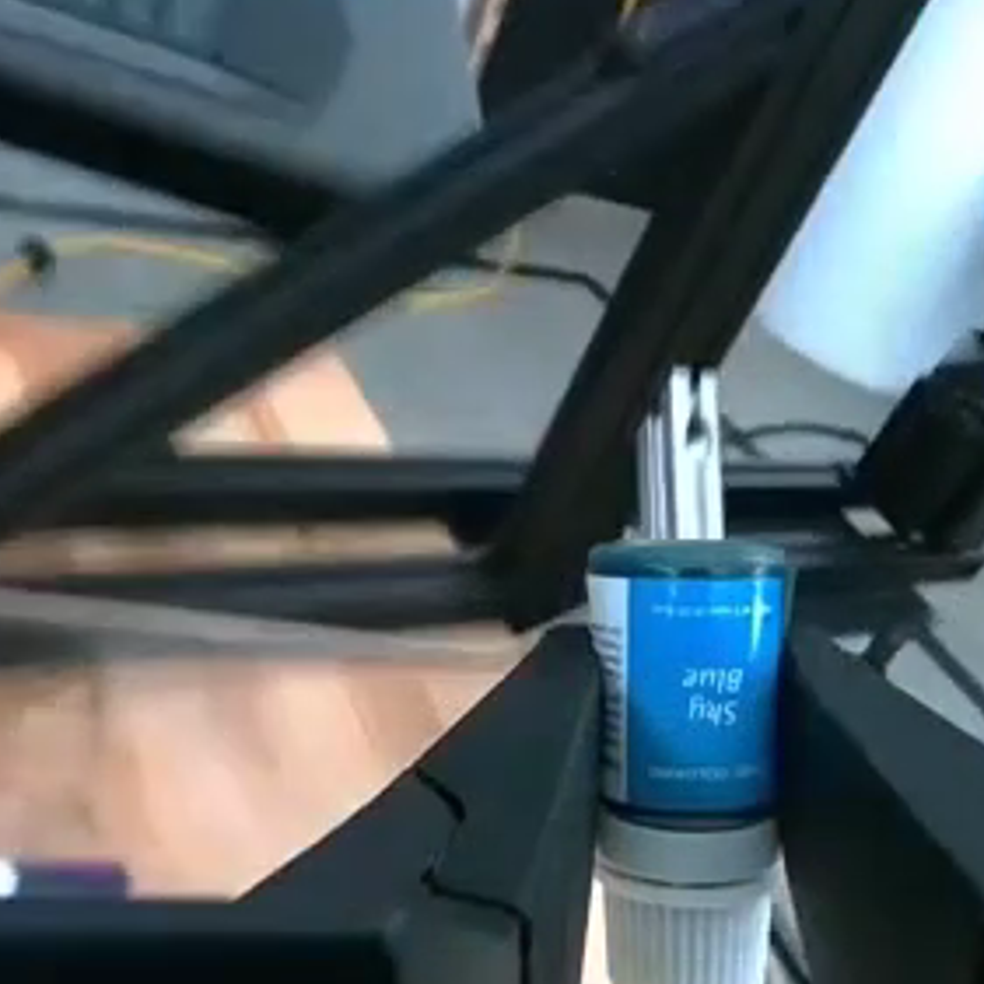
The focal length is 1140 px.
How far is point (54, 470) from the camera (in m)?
0.271
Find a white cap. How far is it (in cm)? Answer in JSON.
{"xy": [688, 877], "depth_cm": 9.3}
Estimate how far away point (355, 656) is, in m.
0.367
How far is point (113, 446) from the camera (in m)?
0.275
